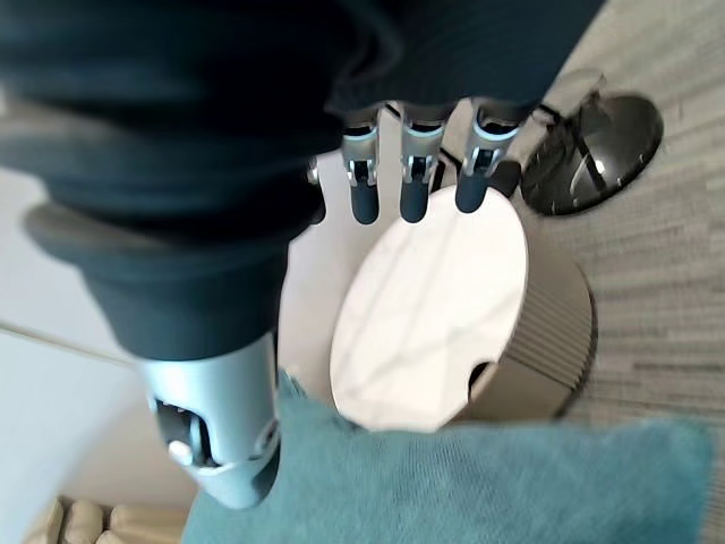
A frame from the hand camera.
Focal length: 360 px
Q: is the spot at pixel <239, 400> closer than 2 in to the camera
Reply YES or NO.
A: NO
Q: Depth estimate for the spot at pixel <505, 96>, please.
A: That's 7.3 cm.
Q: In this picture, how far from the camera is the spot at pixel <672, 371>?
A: About 53.3 cm from the camera.
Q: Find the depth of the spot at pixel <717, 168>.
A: Estimated at 59.6 cm.
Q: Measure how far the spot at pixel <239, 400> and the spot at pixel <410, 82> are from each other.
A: roughly 6.5 cm
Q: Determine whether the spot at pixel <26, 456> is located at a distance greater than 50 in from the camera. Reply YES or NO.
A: NO
